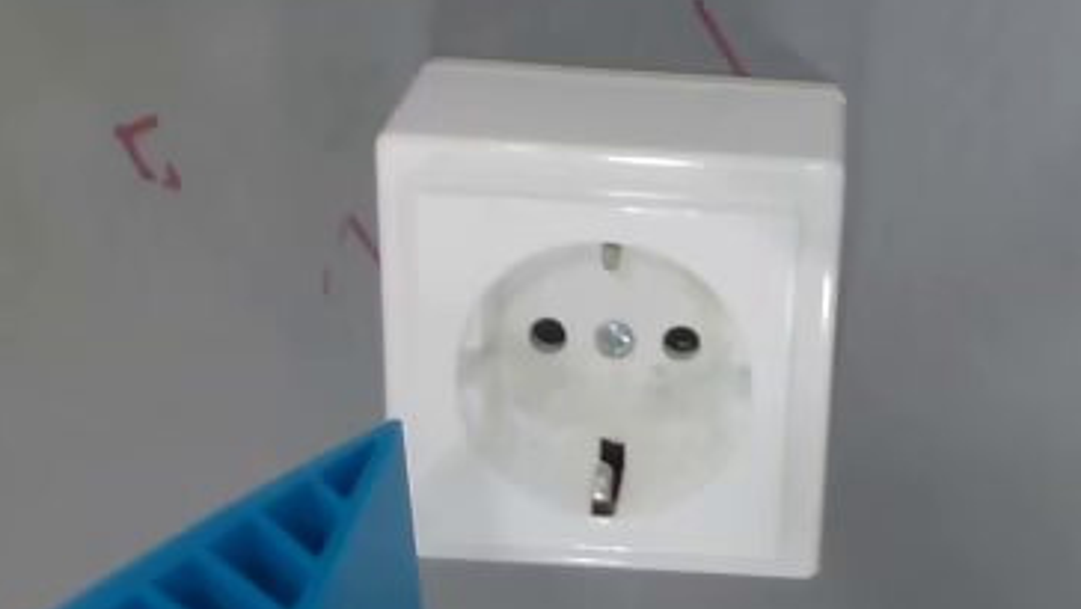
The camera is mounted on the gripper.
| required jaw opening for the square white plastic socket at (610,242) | 6 cm |
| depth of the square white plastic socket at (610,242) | 24 cm |
